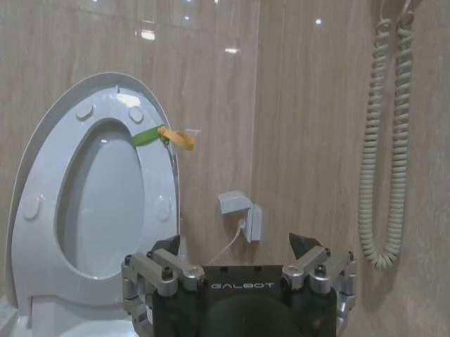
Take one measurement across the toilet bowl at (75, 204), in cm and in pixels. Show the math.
True size ≈ 38.3 cm
Opposite edges: (12, 201), (178, 209)
Apparent size = √((178 - 12)² + (209 - 201)²) = 166 px
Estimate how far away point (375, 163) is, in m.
0.33
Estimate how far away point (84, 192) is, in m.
0.60
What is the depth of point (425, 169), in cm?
28.3
